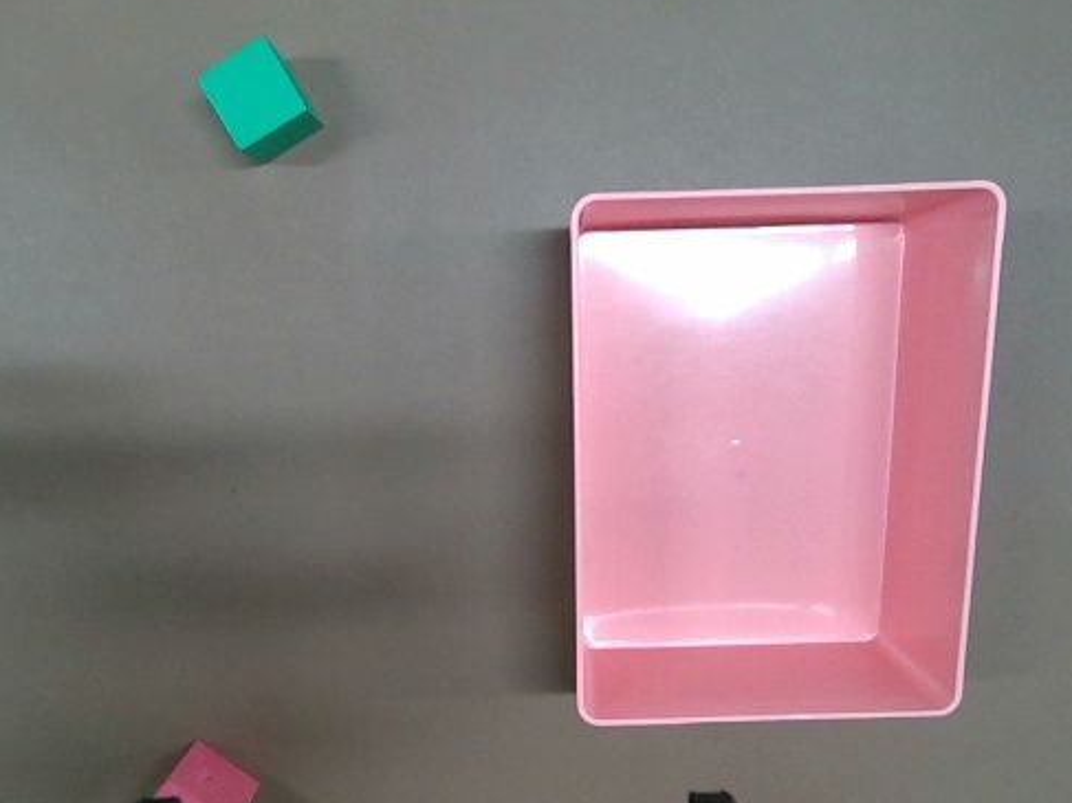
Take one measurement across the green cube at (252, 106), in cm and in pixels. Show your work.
Physical size: about 4.9 cm
Edge pixels: (223, 124), (293, 82)
Size in the image = sqrt((293 - 223)^2 + (124 - 82)^2) = 82 px
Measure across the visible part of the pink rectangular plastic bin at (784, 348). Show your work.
Physical size: about 25.1 cm
Edge pixels: (577, 455), (980, 451)
Size in the image = sqrt((980 - 577)^2 + (455 - 451)^2) = 403 px
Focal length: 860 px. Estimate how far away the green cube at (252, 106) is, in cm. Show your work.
Depth = focal length * physical size / size in the image = 860 * 4.9 / 82 = 51.4 cm
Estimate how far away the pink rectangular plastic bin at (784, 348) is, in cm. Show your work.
Depth = focal length * physical size / size in the image = 860 * 25.1 / 403 = 53.6 cm
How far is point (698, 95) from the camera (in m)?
0.546
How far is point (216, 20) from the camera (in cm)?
54.2
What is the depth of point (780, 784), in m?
0.655
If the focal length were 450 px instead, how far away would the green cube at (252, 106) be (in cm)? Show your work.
Depth = focal length * physical size / size in the image = 450 * 4.9 / 82 = 26.9 cm
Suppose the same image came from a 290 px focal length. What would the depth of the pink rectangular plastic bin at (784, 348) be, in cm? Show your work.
Depth = focal length * physical size / size in the image = 290 * 25.1 / 403 = 18.1 cm
